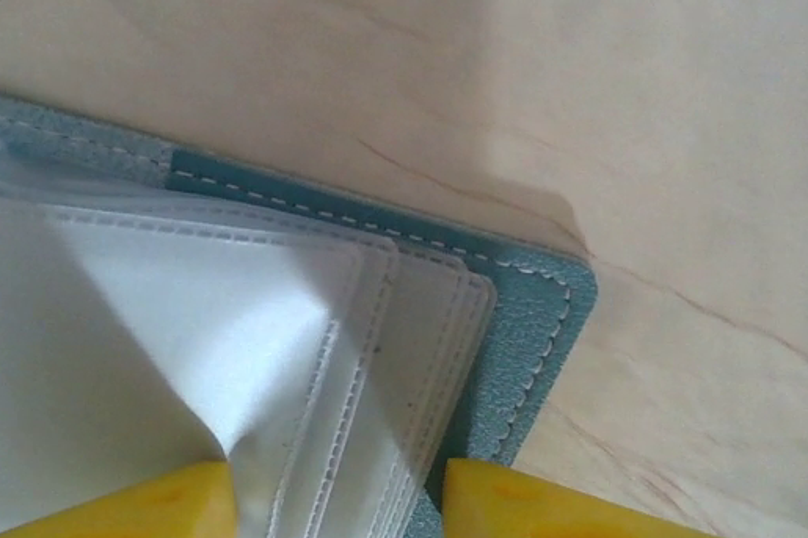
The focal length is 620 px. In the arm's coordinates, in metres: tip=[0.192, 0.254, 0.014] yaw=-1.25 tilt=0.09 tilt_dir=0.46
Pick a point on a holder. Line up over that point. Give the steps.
Holder: pixel (538, 336)
Spot straight below the gripper: (336, 488)
Offset right in the picture ≈ 0.028 m
Offset up in the picture ≈ 0.025 m
Picture right, in the arm's axes = (cos(yaw), sin(yaw)) = (cos(-1.25), sin(-1.25)) = (0.315, -0.949)
Picture up, in the arm's axes = (-sin(yaw), cos(yaw)) = (0.949, 0.315)
Move = offset right · picture right + offset up · picture up = 0.028 · (0.315, -0.949) + 0.025 · (0.949, 0.315) = (0.033, -0.019) m
Goal = tip + move = (0.192, 0.254) + (0.033, -0.019) = (0.225, 0.235) m
Length of the move = √(0.033² + (-0.019)²) = 0.038 m
Lined up to begin with (within 0.02 m)? 0.038 ≥ 0.02, so no
